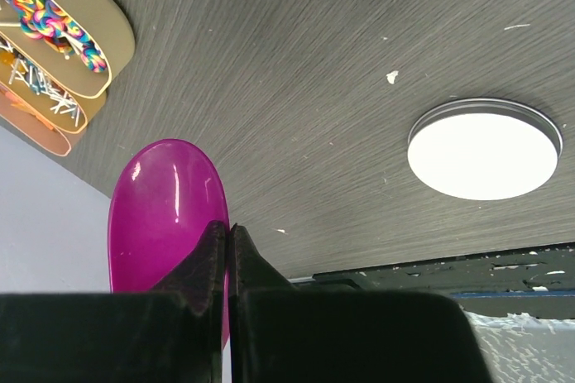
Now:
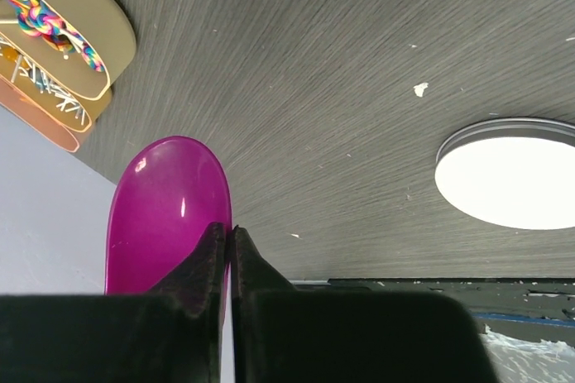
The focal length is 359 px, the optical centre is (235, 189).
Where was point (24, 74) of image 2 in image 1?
[19, 77]
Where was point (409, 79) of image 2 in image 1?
[382, 68]
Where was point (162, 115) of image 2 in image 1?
[155, 115]
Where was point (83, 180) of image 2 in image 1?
[68, 190]
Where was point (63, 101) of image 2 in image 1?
[57, 103]
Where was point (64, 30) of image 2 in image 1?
[65, 32]
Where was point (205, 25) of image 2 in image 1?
[201, 25]
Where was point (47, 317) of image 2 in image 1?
on the gripper
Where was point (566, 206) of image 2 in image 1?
[517, 175]
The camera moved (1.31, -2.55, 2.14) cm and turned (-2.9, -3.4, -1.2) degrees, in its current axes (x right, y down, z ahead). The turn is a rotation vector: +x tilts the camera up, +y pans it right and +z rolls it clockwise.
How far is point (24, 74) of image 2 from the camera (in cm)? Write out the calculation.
Same point in image 1: (19, 77)
Lens distortion: small
With the camera's turn undone = (19, 77) rotated by (2.9, 3.4, 1.2) degrees = (46, 57)
Disparity in x = 46 - 24 = 22 px
Pixels from centre = 46 - 235 = -189 px
Depth = (focal length * move right - pixels from centre * move ahead) / disparity = (359 * 1.31 - (-189) * 2.14) / 22 = (470.29 - (-404.46)) / 22 = 874.75 / 22 = 39.8 cm
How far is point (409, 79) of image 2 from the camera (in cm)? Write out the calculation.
Same point in image 1: (382, 68)
Lens distortion: small
With the camera's turn undone = (382, 68) rotated by (2.9, 3.4, 1.2) degrees = (413, 47)
Disparity in y = 47 - 79 = -32 px
Pixels from centre = 47 - 189 = -142 px
Depth = (focal length * move down - pixels from centre * move ahead) / disparity = (359 * (-2.55) - (-142) * 2.14) / (-32) = (-915.45 - (-303.88)) / (-32) = -611.57 / (-32) = 19.1 cm
